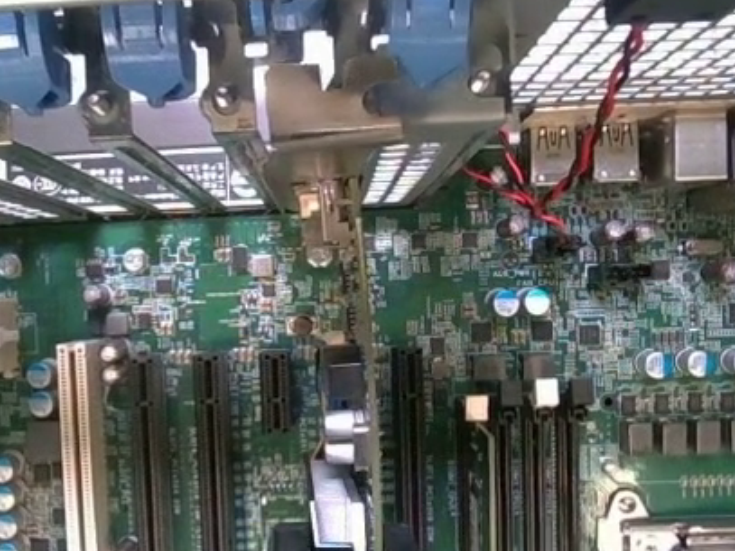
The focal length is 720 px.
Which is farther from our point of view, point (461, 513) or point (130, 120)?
point (461, 513)

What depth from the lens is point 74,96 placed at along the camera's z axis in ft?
0.363

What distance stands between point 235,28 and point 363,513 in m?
0.101

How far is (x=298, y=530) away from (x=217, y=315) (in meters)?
0.089

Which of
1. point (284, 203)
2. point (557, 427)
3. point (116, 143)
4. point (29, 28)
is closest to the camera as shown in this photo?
point (29, 28)

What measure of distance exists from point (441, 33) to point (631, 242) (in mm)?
142

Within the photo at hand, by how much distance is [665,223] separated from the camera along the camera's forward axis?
229mm

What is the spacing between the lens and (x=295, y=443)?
0.726 ft

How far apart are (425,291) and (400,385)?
0.030 m

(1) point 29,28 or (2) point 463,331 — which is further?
(2) point 463,331

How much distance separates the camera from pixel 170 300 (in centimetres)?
22.0

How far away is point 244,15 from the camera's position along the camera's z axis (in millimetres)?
110

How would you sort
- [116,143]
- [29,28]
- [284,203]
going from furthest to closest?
1. [284,203]
2. [116,143]
3. [29,28]

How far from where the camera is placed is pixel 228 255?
8.71 inches

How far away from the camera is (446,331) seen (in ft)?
0.737

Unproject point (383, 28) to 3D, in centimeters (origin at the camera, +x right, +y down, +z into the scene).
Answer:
(0.2, -3.7, 10.9)

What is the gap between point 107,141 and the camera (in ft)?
0.387

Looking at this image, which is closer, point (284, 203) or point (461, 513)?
point (284, 203)

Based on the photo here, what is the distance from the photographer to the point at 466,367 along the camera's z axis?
0.225 m

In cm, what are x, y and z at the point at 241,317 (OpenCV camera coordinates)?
(-4.0, 1.3, 22.1)

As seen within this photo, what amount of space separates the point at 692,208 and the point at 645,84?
66 millimetres

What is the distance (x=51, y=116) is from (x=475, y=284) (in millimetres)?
143

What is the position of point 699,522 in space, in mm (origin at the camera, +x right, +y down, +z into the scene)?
(102, 76, 224)
